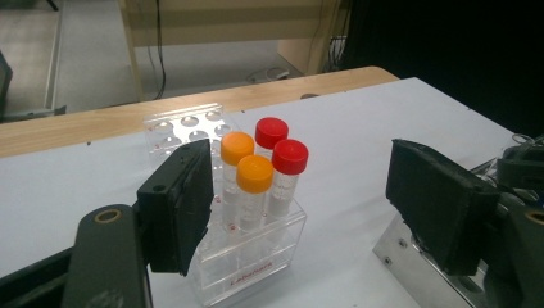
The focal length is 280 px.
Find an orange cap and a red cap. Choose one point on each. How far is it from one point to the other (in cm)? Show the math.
Orange cap: pixel (255, 170), depth ≈ 15.3 cm
Red cap: pixel (289, 154), depth ≈ 15.8 cm
Gap in the image plane ≈ 2.0 cm
Depth gap = 15.8 - 15.3 = 0.5 cm
Distance = sqrt(gap in the image plane^2 + depth gap^2) = sqrt(2.0^2 + 0.5^2) = 2.1 cm
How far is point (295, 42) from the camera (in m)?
2.028
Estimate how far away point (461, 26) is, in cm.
93.4
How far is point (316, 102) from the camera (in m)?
0.456
